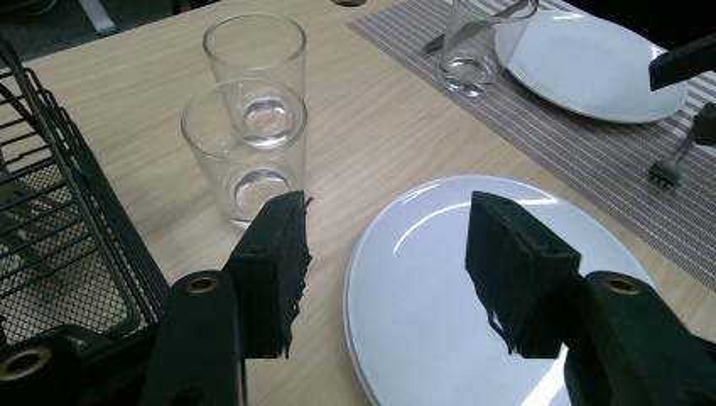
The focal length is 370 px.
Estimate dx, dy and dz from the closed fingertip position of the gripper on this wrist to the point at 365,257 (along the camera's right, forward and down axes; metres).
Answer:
(-0.004, 0.128, 0.030)

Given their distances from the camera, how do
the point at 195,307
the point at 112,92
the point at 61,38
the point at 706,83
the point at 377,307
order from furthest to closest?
1. the point at 61,38
2. the point at 706,83
3. the point at 112,92
4. the point at 377,307
5. the point at 195,307

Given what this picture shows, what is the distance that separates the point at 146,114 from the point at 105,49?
119mm

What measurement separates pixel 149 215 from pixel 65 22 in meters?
1.74

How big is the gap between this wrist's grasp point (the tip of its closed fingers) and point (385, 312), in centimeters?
13.3

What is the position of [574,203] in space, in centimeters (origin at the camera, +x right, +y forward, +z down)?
(18.4, 30.6, 0.2)

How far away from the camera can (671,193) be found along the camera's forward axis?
0.32 m

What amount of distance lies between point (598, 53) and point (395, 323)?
419mm

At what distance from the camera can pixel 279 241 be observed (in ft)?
0.26

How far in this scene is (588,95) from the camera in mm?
381

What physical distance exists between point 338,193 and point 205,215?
0.10m

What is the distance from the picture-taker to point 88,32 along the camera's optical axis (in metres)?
1.44

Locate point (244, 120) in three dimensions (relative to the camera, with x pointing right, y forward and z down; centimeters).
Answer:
(-8.0, 26.1, -5.8)

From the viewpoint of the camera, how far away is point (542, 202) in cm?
27.9

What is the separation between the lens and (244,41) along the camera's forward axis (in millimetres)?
292

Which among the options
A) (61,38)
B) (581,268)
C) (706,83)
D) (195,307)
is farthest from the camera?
(61,38)

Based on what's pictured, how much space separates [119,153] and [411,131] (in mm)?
254

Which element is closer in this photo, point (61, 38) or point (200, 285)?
point (200, 285)

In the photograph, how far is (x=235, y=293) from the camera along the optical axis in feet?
0.22

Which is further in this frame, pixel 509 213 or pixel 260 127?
pixel 260 127

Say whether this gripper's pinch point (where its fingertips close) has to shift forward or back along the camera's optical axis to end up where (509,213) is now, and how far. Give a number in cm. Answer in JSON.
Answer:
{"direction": "back", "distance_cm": 2.4}

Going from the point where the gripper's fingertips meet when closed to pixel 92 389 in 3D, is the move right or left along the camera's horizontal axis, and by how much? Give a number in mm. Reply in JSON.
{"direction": "left", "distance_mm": 54}

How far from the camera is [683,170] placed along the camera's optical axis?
0.34 m

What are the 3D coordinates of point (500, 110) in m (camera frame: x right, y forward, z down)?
(0.146, 0.367, -0.092)

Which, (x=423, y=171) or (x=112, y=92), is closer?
(x=423, y=171)

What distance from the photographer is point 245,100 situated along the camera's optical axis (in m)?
0.25

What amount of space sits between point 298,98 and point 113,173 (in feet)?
0.57
